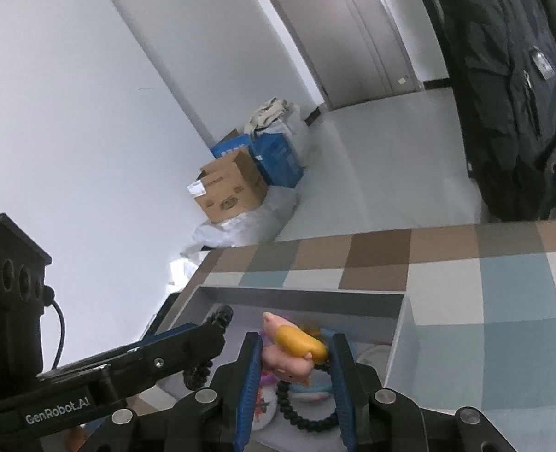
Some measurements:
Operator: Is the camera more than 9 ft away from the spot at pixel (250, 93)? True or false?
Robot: false
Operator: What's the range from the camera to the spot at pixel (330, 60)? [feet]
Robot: 6.9 ft, roughly.
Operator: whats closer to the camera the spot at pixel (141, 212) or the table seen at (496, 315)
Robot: I'd say the table seen at (496, 315).
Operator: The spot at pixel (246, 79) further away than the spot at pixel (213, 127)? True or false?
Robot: true
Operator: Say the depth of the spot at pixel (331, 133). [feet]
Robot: Somewhere near 6.3 ft.
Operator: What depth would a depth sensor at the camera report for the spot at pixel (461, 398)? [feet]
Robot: Close to 0.4 ft.
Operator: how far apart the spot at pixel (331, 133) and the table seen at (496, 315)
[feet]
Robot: Best guess: 6.3 ft.
